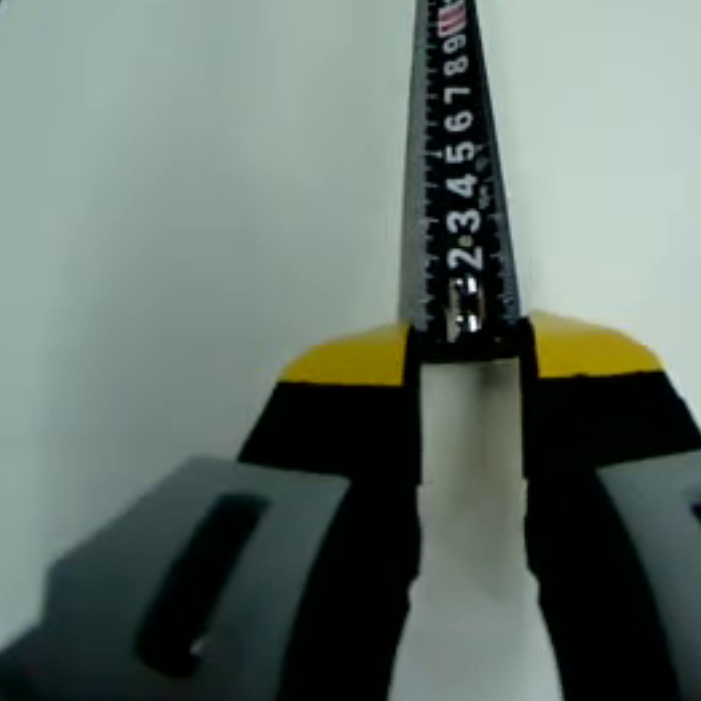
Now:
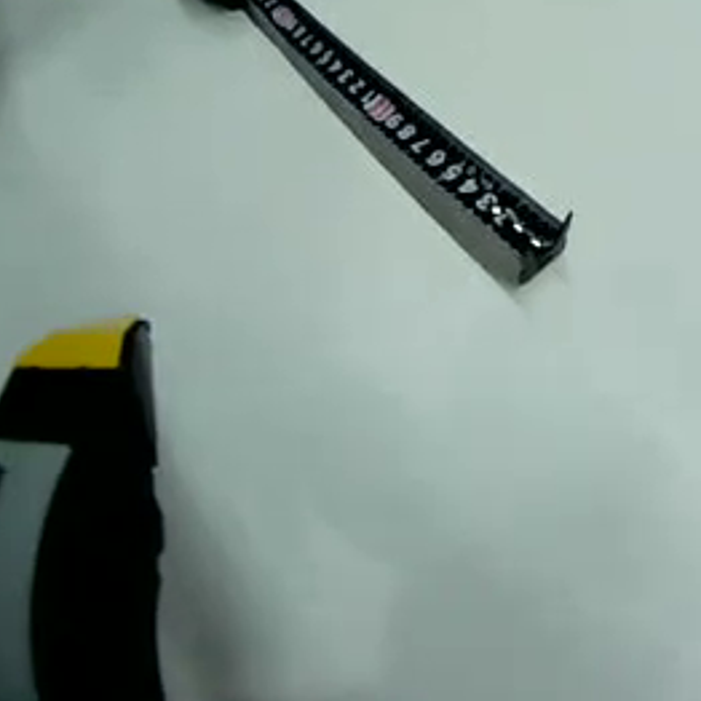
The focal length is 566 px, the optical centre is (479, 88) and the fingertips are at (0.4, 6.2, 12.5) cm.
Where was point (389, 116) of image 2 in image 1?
[453, 34]
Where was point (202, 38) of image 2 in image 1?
out of view
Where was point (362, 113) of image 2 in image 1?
[431, 15]
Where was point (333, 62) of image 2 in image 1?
out of view
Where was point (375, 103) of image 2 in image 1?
[453, 8]
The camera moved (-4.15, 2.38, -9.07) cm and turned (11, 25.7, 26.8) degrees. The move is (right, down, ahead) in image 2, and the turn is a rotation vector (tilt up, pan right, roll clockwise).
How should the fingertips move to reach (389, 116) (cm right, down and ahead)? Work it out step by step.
In image 1: (453, 34)
Lens distortion: small
Corrected for the turn = (453, 34) rotated by (-11, -25.7, -26.8) degrees = (184, 226)
Shift in x = 184 - 389 = -205 px
Pixels from centre = 184 - 479 = -295 px
Depth = (focal length · move right - pixels from centre · move ahead) / shift = (566 · (-4.15) - (-295) · (-9.07)) / (-205) = (-2348.9 - 2675.65) / (-205) = -5024.55 / (-205) = 24.5 cm
Right of the camera = (x - centre x) · depth / focal length = (389 - 479) · 24.5 / 566 = -3.9 cm
Down from the camera = (y - centre y) · depth / focal length = (116 - 88) · 24.5 / 566 = 1.2 cm
From the fingertips = (right, down, depth) - fingertips = (-3.9, 1.2, 24.5) - (0.4, 6.2, 12.5) = (-4.3, -5.0, 12.0) cm
Between the fingers? no
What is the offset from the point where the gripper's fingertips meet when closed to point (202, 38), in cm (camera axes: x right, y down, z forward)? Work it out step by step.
In image 1: out of view, so can't triangulate
Depth ≈ 30.2 cm
Right of the camera ≈ -16.2 cm
Down from the camera ≈ -2.9 cm
From the fingertips = (right, down, depth) - fingertips = (-16.2, -2.9, 30.2) - (0.4, 6.2, 12.5) = (-16.6, -9.1, 17.7) cm
Between the fingers? no
